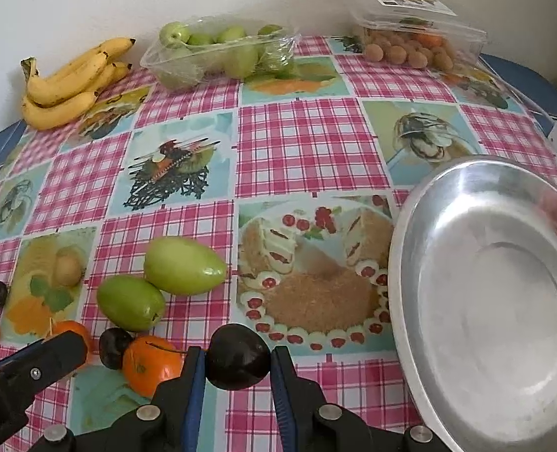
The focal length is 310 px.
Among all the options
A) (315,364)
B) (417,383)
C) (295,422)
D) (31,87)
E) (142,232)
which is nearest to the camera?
(295,422)

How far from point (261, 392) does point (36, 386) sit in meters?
0.121

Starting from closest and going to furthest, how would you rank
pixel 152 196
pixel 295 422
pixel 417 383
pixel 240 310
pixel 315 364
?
pixel 295 422
pixel 417 383
pixel 315 364
pixel 240 310
pixel 152 196

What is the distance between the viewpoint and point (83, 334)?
16.9cm

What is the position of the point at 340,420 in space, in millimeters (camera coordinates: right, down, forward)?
(19, 51, 68)

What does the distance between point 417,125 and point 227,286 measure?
0.768 ft

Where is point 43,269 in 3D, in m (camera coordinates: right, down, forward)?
(-0.220, 0.033, 0.223)

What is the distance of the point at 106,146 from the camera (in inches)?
11.99

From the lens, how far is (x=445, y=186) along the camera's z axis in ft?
0.642

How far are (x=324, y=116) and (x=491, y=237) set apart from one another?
18.3cm

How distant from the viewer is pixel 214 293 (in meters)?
0.195

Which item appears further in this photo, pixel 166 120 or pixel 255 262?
pixel 166 120

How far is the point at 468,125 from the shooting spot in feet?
0.876

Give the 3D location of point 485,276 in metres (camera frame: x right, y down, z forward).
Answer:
(0.151, 0.029, 0.182)

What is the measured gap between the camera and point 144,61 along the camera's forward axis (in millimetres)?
302

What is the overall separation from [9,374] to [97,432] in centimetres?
4.4

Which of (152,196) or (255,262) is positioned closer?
(255,262)

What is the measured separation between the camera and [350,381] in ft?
0.512

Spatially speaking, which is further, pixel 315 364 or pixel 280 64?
pixel 280 64

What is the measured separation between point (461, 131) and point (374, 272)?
0.635 feet

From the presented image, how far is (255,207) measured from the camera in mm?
229

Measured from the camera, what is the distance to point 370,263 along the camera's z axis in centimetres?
19.7

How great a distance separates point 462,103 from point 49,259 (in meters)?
0.467
